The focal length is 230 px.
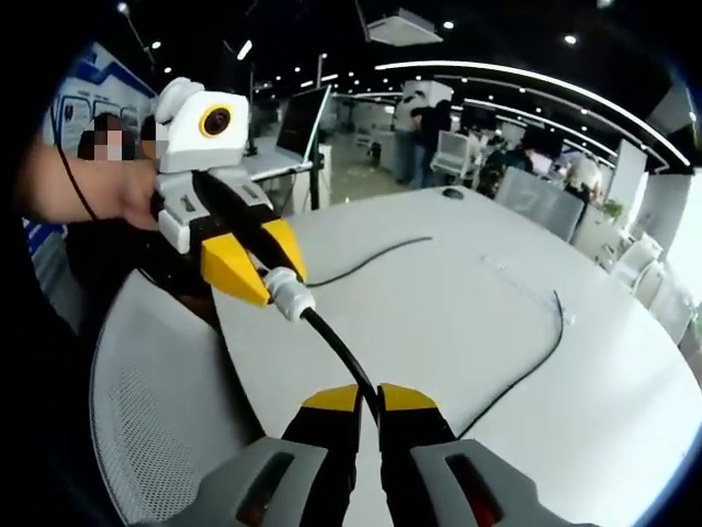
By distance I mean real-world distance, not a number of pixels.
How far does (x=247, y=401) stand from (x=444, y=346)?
302 millimetres

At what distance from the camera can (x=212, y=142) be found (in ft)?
0.43

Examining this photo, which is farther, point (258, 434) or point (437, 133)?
point (437, 133)

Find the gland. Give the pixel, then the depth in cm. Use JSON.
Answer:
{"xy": [287, 294], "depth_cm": 11.3}

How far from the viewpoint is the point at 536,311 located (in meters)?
0.40

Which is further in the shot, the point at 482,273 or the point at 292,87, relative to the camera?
the point at 292,87

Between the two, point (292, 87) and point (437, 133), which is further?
point (292, 87)

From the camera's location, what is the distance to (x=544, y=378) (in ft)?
0.89

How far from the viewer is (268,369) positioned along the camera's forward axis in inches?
11.24

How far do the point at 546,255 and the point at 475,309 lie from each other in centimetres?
49.1

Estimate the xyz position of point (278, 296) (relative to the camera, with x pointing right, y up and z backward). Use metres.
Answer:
(-0.044, -0.013, -0.115)

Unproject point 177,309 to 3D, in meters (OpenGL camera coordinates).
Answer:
(-0.285, -0.056, -0.273)

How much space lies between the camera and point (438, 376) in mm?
295

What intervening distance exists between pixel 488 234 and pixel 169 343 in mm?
839

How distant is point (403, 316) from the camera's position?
0.38 metres

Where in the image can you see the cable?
(341,351)

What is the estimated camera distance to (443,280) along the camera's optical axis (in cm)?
46.6

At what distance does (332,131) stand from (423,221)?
4829mm

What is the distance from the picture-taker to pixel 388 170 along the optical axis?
382.7cm
